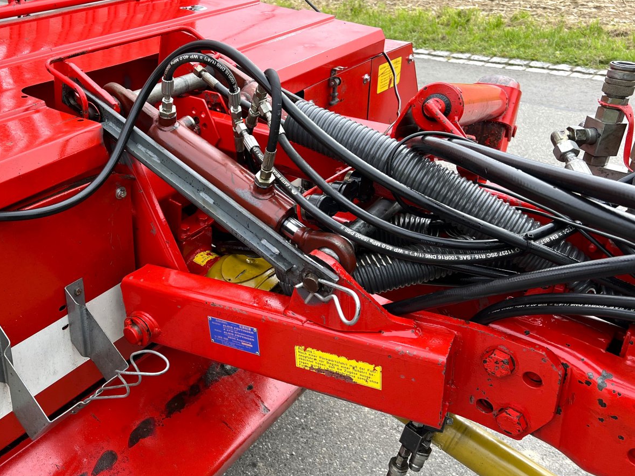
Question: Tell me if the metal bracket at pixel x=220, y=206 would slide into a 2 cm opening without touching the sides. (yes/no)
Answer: no

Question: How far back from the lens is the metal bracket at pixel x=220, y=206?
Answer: Maybe 160 cm.

